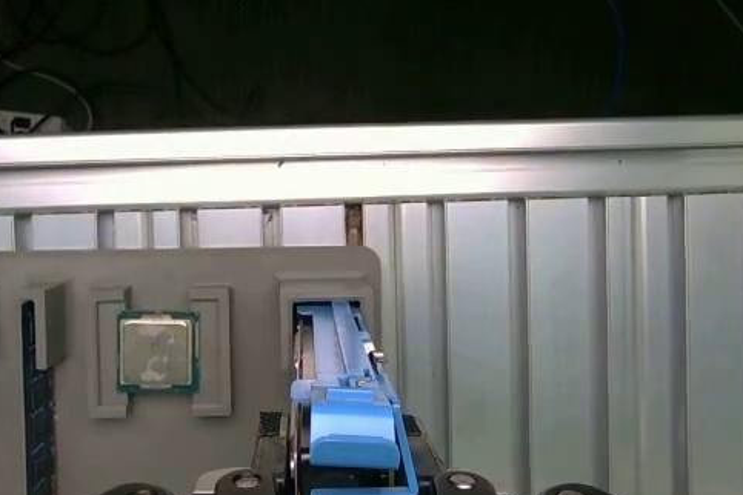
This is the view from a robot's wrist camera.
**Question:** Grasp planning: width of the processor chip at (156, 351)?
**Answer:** It's about 1.4 inches across.

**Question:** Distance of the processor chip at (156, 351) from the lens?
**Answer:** It's roughly 10.8 inches from the lens.

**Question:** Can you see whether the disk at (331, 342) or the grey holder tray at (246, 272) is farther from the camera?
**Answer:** That's the grey holder tray.

